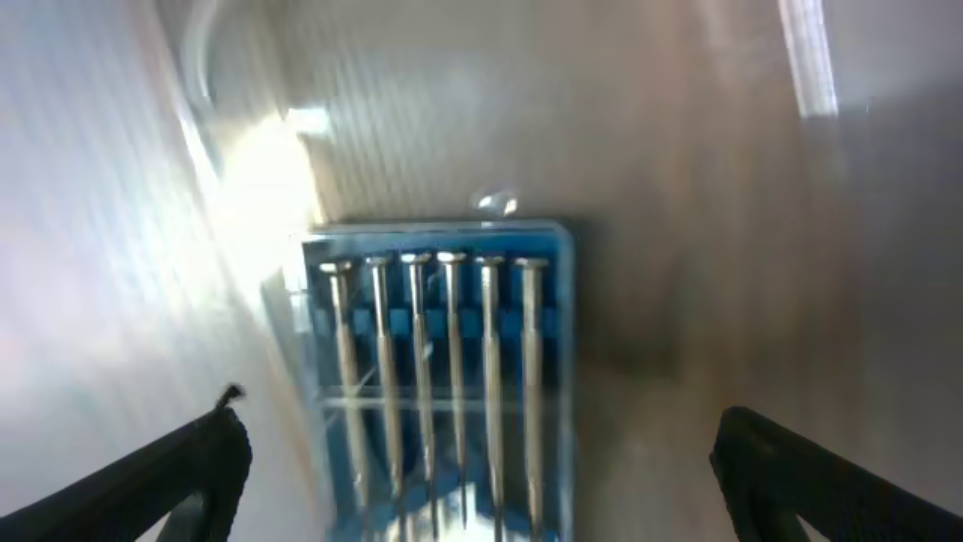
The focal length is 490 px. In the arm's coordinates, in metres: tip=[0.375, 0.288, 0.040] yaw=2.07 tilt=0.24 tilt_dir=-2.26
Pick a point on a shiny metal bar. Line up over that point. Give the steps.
Shiny metal bar: pixel (489, 262)
Spot straight below the gripper: (491, 363)
Gap right in the picture ~ 0.000 m
Gap up in the picture ~ 0.029 m
Picture right, in the arm's axes = (cos(yaw), sin(yaw)) = (cos(2.07), sin(2.07)) = (-0.479, 0.878)
Picture up, in the arm's axes = (-sin(yaw), cos(yaw)) = (-0.878, -0.479)
Move = gap right * picture right + gap up * picture up = 0.000 * (-0.479, 0.878) + 0.029 * (-0.878, -0.479) = (-0.025, -0.014) m
Target = tip + move = (0.375, 0.288) + (-0.025, -0.014) = (0.350, 0.274) m
Distance to move = sqrt((-0.025)**2 + (-0.014)**2) = 0.029 m
Already lined up (within 0.02 m)? 0.029 >= 0.02, so no
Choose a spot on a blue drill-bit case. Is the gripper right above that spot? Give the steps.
Blue drill-bit case: pixel (527, 238)
Spot straight below the gripper: (491, 363)
Gap right in the picture ~ 0.010 m
Gap up in the picture ~ 0.035 m
Picture right, in the arm's axes = (cos(yaw), sin(yaw)) = (cos(2.07), sin(2.07)) = (-0.479, 0.878)
Picture up, in the arm's axes = (-sin(yaw), cos(yaw)) = (-0.878, -0.479)
Move = gap right * picture right + gap up * picture up = 0.010 * (-0.479, 0.878) + 0.035 * (-0.878, -0.479) = (-0.036, -0.008) m
Target = tip + move = (0.375, 0.288) + (-0.036, -0.008) = (0.339, 0.280) m
Distance to move = sqrt((-0.036)**2 + (-0.008)**2) = 0.037 m
Lined up (within 0.02 m)? 0.037 >= 0.02, so no
